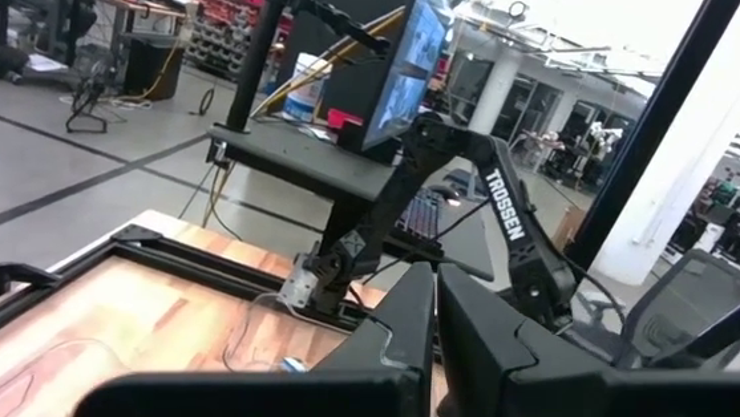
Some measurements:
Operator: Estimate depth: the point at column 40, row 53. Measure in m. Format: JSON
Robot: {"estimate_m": 3.85}
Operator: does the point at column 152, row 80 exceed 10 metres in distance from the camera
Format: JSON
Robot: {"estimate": false}
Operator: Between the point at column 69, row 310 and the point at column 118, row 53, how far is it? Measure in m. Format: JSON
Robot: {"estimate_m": 4.14}
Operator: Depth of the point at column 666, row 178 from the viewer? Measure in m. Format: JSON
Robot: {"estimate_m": 3.52}
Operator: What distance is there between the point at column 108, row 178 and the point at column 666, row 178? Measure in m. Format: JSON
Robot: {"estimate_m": 4.33}
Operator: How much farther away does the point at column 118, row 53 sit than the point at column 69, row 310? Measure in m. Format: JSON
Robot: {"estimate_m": 3.37}
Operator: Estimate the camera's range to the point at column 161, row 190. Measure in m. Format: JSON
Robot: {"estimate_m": 3.08}
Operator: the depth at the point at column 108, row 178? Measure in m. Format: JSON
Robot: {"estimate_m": 2.97}
